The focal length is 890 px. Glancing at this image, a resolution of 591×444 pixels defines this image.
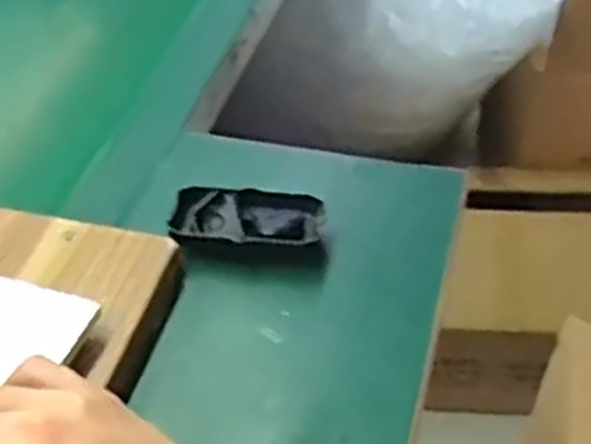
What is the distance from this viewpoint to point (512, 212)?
135.0 centimetres

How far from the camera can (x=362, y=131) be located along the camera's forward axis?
62.10 inches

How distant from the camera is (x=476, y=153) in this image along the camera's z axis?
69.67 inches

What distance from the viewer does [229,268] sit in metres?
0.638

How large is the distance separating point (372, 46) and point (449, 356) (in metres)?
0.488

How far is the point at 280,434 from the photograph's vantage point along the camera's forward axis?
55.1cm

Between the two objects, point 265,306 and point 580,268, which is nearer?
point 265,306

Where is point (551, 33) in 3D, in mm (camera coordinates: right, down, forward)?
(401, -294, 1378)

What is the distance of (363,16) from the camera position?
1.307 metres

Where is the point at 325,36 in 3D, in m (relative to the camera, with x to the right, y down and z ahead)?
(0.047, -0.290, 1.390)

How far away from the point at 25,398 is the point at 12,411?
1.0cm

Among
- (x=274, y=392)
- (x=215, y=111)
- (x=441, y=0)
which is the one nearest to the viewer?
(x=274, y=392)

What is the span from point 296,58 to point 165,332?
3.031 ft

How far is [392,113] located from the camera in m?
1.502

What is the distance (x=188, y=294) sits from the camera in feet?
2.055

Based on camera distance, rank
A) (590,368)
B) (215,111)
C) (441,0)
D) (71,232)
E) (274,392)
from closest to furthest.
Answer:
1. (274,392)
2. (71,232)
3. (215,111)
4. (590,368)
5. (441,0)

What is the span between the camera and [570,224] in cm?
139.1

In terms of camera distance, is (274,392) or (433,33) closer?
(274,392)

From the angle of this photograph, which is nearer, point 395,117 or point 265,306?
point 265,306

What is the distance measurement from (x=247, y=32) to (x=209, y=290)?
36.0 cm

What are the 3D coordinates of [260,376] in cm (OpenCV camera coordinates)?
(-2.3, 10.1, 57.8)

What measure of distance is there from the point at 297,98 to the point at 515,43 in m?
0.393

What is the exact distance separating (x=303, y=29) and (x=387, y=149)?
1.062 ft
